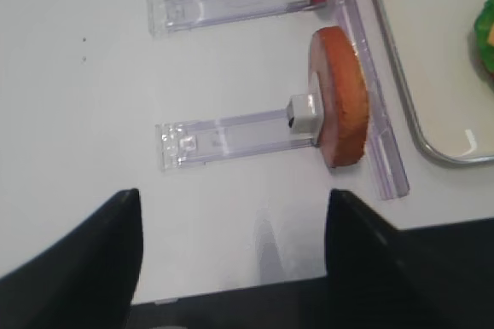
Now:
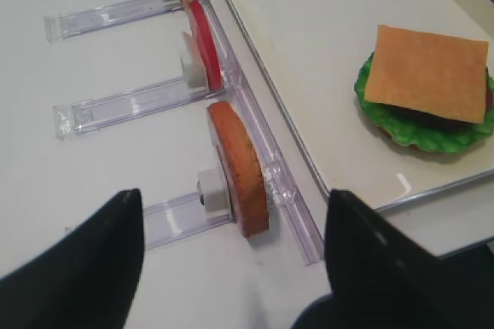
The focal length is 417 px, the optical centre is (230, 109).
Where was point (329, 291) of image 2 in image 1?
[401, 228]
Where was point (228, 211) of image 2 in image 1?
[313, 136]
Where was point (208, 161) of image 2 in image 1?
[300, 83]
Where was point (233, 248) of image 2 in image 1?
[312, 170]
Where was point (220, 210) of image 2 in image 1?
[305, 134]
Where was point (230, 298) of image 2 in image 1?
[304, 215]
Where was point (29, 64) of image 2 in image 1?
out of view
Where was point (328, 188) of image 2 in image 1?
[422, 131]
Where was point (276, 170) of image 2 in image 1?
hidden
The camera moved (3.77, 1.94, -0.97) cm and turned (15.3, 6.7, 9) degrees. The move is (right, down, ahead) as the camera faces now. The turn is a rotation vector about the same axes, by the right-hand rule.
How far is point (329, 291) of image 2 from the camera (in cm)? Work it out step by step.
In image 1: (401, 228)
Lens distortion: small
Without the rotation = (401, 228) rotated by (-15.3, -6.7, -9) degrees = (388, 324)
Shift in x = 388 - 329 = 59 px
Pixels from centre = 388 - 230 = 158 px
Depth = (focal length * move right - pixels from centre * move ahead) / shift = (417 * 3.77 - 158 * (-0.97)) / 59 = (1572.09 - (-153.26)) / 59 = 1725.35 / 59 = 29.2 cm
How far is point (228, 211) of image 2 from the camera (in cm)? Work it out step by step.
In image 1: (313, 136)
Lens distortion: small
Without the rotation = (313, 136) rotated by (-15.3, -6.7, -9) degrees = (278, 240)
Shift in x = 278 - 228 = 50 px
Pixels from centre = 278 - 230 = 48 px
Depth = (focal length * move right - pixels from centre * move ahead) / shift = (417 * 3.77 - 48 * (-0.97)) / 50 = (1572.09 - (-46.56)) / 50 = 1618.65 / 50 = 32.4 cm
